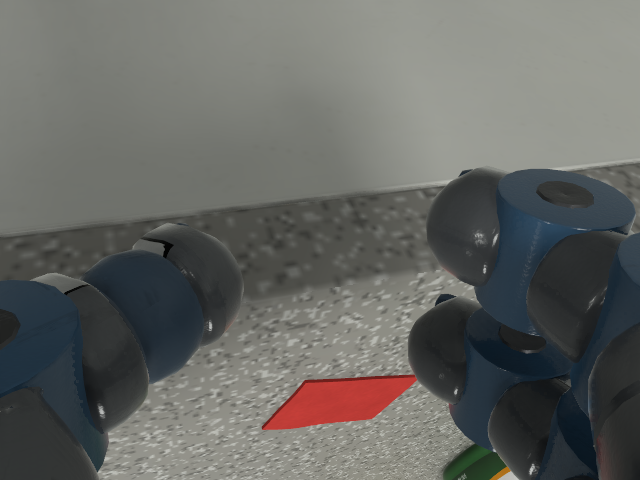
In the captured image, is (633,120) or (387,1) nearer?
(633,120)

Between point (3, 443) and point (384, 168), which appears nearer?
point (3, 443)

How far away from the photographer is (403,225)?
198 millimetres

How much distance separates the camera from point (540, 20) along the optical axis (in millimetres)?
326

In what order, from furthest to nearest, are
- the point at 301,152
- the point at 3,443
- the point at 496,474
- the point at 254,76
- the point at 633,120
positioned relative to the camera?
the point at 496,474 > the point at 633,120 > the point at 254,76 > the point at 301,152 > the point at 3,443

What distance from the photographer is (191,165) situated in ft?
0.664

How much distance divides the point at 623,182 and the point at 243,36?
182 mm

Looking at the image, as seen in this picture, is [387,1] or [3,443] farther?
[387,1]

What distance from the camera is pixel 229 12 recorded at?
0.279 meters

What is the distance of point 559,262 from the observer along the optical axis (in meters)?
0.081

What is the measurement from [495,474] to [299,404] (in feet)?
0.625

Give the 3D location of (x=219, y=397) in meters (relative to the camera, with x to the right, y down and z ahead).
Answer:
(-0.038, 0.059, 0.209)

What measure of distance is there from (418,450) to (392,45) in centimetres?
24.1

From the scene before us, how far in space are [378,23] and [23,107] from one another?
178 millimetres

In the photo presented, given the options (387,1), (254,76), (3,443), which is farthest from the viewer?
(387,1)

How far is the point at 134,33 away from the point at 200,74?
42 mm

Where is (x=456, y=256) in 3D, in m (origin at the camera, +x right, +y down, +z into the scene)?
(0.023, 0.003, 0.095)

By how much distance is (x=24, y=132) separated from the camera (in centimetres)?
20.1

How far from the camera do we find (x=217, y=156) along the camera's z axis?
20.8 centimetres

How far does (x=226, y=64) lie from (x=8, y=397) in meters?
0.205

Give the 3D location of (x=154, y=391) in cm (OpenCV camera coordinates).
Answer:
(-5.7, 5.2, 19.1)

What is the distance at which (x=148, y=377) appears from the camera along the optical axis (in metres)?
0.090

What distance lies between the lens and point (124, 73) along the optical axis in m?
0.233
